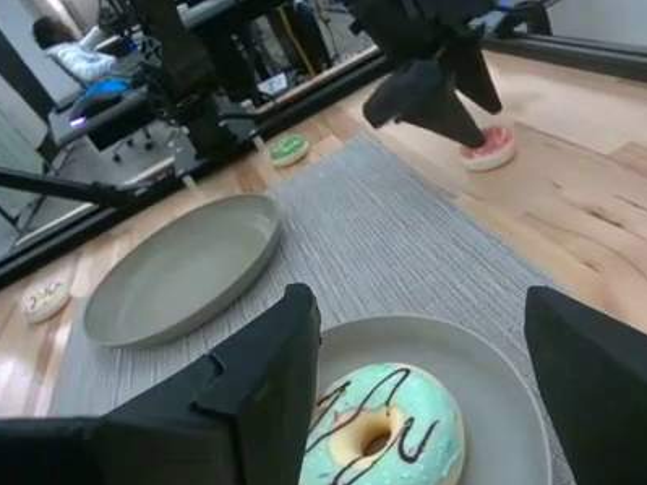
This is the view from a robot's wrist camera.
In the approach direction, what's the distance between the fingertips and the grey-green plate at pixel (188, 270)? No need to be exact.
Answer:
35 centimeters
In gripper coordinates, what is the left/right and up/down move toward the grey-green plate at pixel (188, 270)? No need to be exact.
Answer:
left by 18 centimeters / down by 16 centimeters
